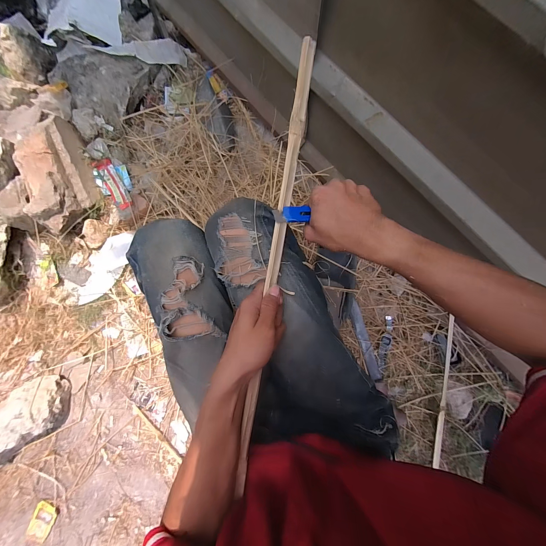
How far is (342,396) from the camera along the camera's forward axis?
389 millimetres

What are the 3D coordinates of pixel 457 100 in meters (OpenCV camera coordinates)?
(0.285, -0.266, 0.376)

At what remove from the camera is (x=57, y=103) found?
0.805m

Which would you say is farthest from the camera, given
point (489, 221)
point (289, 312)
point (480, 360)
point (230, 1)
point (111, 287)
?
point (111, 287)

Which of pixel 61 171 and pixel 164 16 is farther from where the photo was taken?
pixel 164 16

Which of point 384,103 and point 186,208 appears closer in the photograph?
point 384,103

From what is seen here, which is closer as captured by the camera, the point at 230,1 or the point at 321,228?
the point at 321,228

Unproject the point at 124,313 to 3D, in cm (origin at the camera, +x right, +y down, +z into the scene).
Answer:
(-50.1, 13.5, 81.8)

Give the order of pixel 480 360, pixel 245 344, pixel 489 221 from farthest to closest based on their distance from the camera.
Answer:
pixel 480 360, pixel 489 221, pixel 245 344

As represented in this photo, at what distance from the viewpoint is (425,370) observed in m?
0.728

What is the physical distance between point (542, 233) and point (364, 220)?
33.3cm

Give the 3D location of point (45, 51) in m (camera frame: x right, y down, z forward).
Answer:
(-0.816, -0.796, 0.873)

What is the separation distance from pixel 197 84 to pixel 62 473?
4.504ft

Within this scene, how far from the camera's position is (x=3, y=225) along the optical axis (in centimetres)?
74.4

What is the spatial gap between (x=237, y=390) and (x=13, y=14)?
152.8 centimetres

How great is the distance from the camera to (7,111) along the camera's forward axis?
0.845m

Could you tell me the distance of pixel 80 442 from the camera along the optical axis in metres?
0.777

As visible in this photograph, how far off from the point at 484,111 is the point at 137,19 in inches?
46.23

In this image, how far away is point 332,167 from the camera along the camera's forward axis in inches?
29.01

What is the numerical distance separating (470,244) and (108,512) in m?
1.225

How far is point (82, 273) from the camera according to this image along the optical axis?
82.9cm

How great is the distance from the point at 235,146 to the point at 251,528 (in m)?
0.912

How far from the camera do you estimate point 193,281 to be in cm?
35.5
